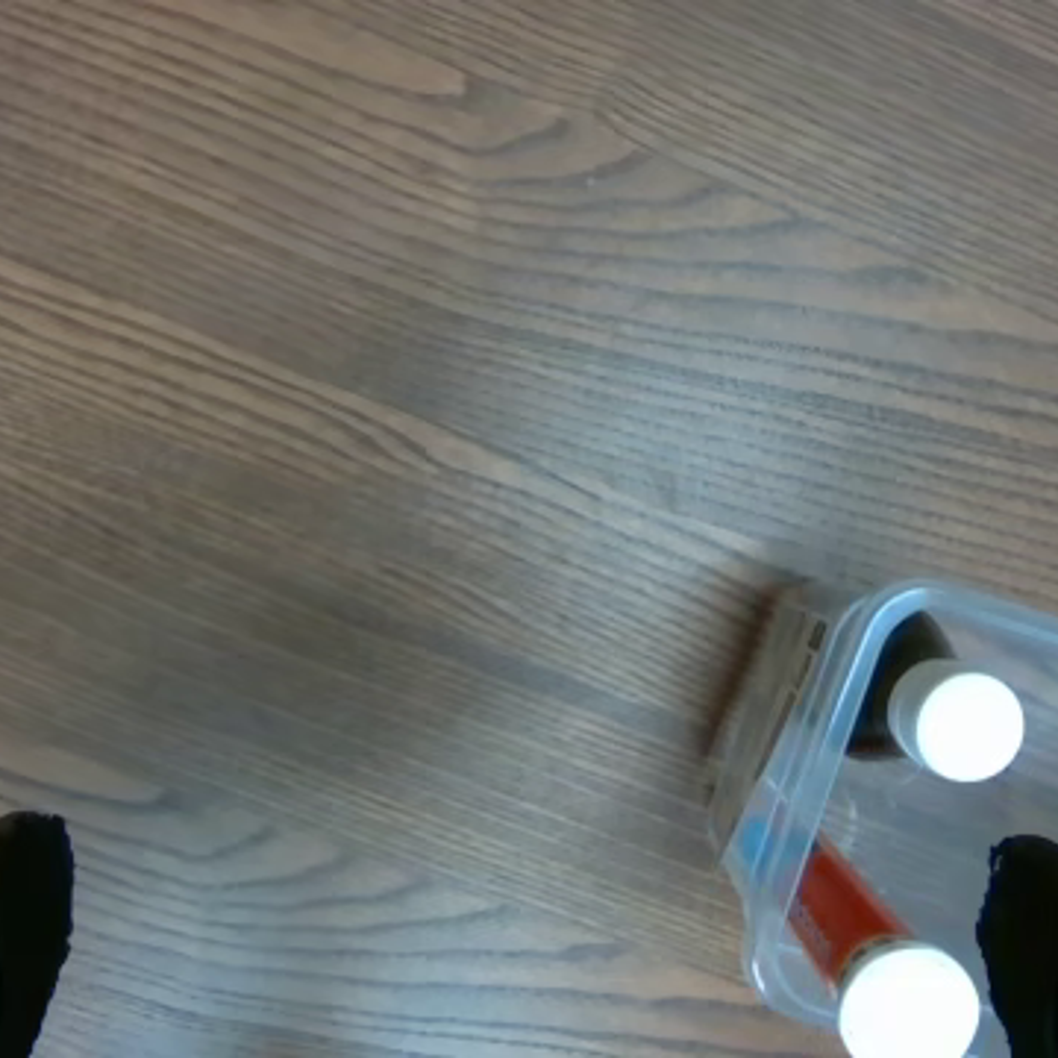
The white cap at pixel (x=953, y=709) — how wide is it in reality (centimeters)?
3.5

